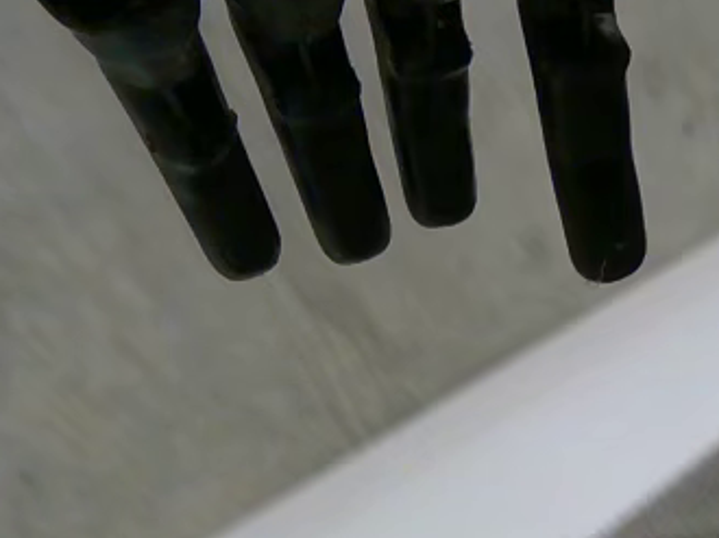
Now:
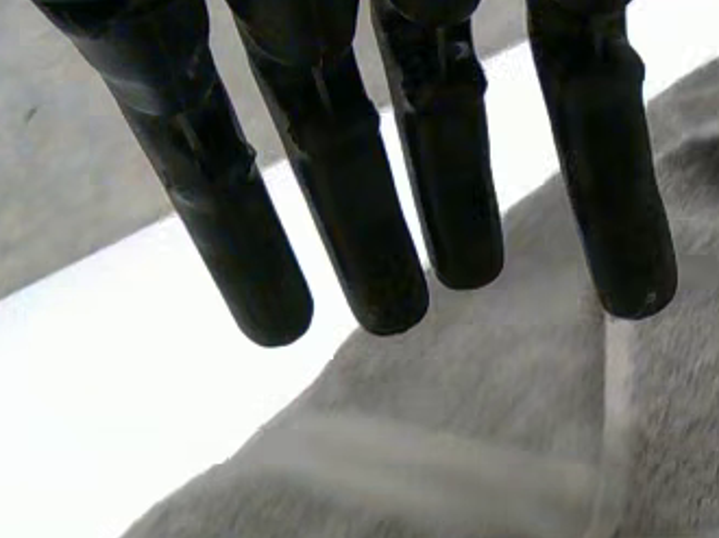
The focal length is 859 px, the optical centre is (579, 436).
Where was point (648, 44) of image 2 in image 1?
[654, 321]
